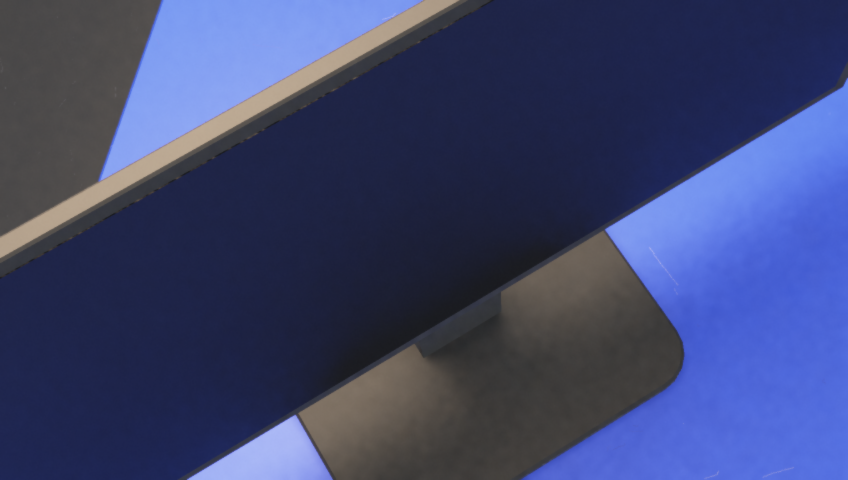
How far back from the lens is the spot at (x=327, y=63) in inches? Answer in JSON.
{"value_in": 16.2}
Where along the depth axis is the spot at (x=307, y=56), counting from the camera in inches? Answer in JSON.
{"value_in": 33.9}
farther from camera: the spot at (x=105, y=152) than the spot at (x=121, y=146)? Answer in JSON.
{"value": true}
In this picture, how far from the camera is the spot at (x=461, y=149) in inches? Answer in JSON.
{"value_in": 20.2}
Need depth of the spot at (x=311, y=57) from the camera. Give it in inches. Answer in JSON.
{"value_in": 33.9}
